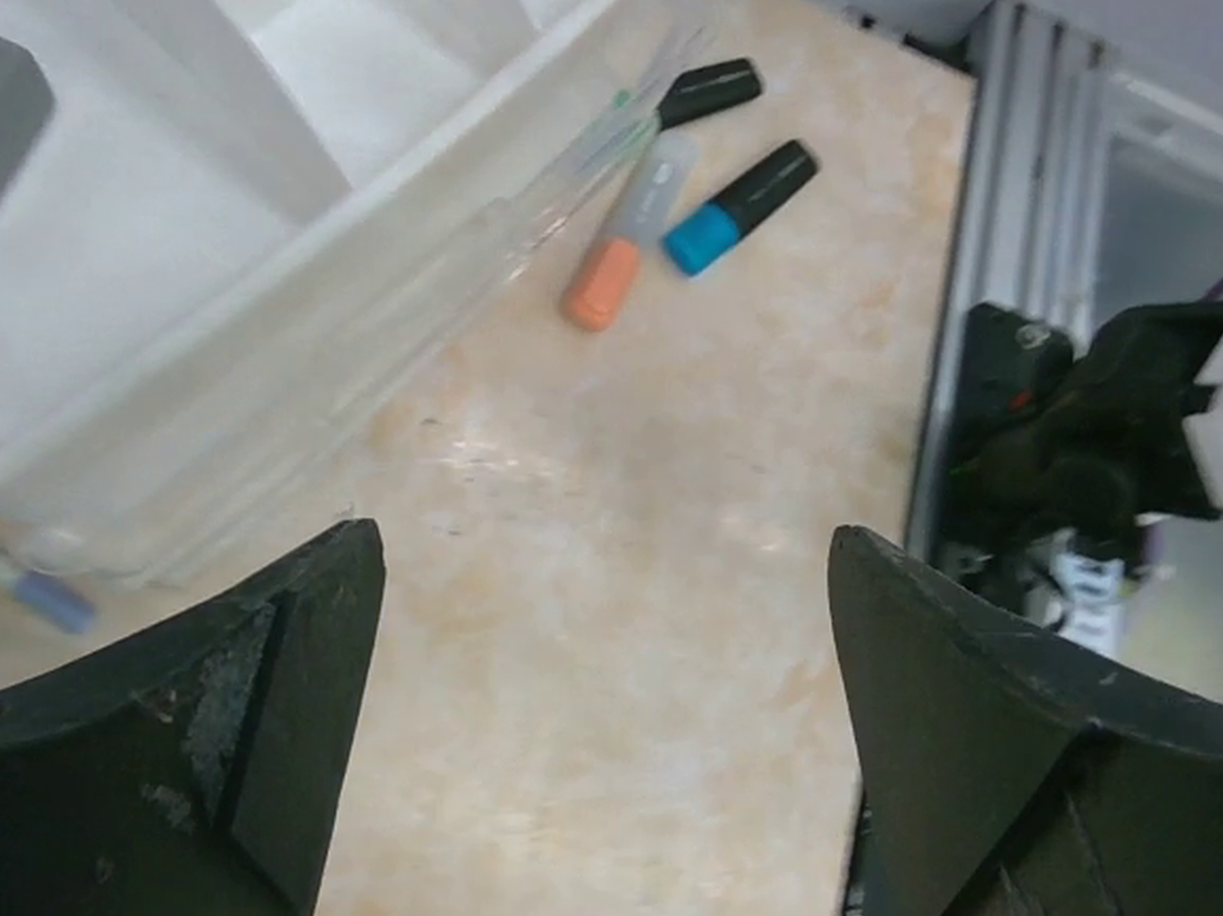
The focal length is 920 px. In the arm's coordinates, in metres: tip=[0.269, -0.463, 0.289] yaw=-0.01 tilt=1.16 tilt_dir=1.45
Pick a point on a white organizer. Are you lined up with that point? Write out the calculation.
White organizer: at (356, 98)
Going straight down, the gripper lands at: (448, 641)
Error right in the image ~ -0.047 m
Error up in the image ~ 0.118 m
Image right, in the arm's axes = (cos(yaw), sin(yaw)) = (cos(-0.01), sin(-0.01)) = (1.000, -0.010)
Image up, in the arm's axes = (-sin(yaw), cos(yaw)) = (0.010, 1.000)
Move = error right * image right + error up * image up = -0.047 * (1.000, -0.010) + 0.118 * (0.010, 1.000) = (-0.046, 0.118) m
Goal = tip + move = (0.269, -0.463) + (-0.046, 0.118) = (0.223, -0.345) m
Length of the move = sqrt((-0.046)**2 + 0.118**2) = 0.127 m
Lined up (within 0.02 m)? 0.127 >= 0.02, so no
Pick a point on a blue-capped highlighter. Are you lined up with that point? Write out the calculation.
Blue-capped highlighter: at (760, 189)
Going straight down, the gripper lands at: (448, 641)
Error right in the image ~ 0.151 m
Error up in the image ~ 0.234 m
Image right, in the arm's axes = (cos(yaw), sin(yaw)) = (cos(-0.01), sin(-0.01)) = (1.000, -0.010)
Image up, in the arm's axes = (-sin(yaw), cos(yaw)) = (0.010, 1.000)
Move = error right * image right + error up * image up = 0.151 * (1.000, -0.010) + 0.234 * (0.010, 1.000) = (0.153, 0.232) m
Goal = tip + move = (0.269, -0.463) + (0.153, 0.232) = (0.422, -0.231) m
Length of the move = sqrt(0.153**2 + 0.232**2) = 0.278 m
Lined up (within 0.02 m)? 0.278 >= 0.02, so no
